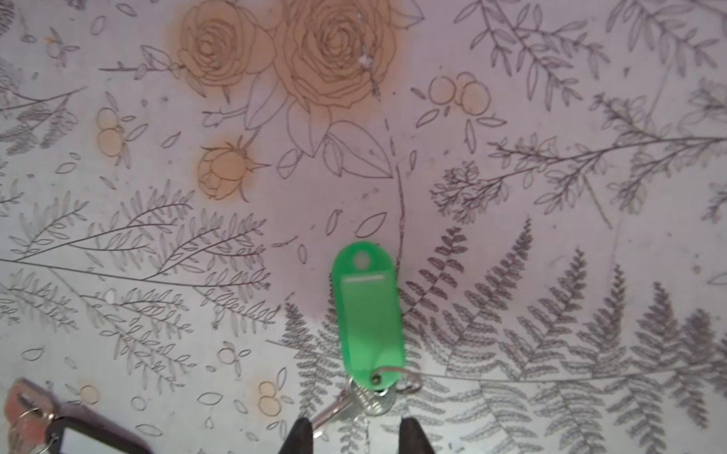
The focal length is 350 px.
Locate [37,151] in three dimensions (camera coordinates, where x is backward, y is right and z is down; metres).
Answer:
(-0.132, -0.125, -0.027)

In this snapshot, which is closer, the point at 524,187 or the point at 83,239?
the point at 524,187

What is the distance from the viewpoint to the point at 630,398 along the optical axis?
11.6 cm

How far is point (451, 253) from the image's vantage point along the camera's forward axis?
118mm

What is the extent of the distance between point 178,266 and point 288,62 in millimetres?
80

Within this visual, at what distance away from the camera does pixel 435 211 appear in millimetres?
117

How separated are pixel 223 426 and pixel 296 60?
130 millimetres

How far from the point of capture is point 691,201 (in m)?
0.108

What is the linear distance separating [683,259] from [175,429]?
0.189m

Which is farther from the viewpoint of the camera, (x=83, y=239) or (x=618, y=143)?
(x=83, y=239)

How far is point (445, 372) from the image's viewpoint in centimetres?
12.2

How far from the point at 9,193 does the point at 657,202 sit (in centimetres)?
23.1

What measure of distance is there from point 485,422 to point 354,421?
0.047m

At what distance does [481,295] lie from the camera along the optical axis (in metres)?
0.118

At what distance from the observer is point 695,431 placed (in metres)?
0.114

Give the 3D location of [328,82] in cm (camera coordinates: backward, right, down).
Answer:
(-11.7, -1.2, -4.4)

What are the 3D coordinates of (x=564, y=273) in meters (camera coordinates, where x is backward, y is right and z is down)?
(-0.114, 0.065, 0.014)

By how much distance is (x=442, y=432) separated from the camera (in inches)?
4.90

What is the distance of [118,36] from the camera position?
4.88 inches

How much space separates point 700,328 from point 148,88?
0.649 feet
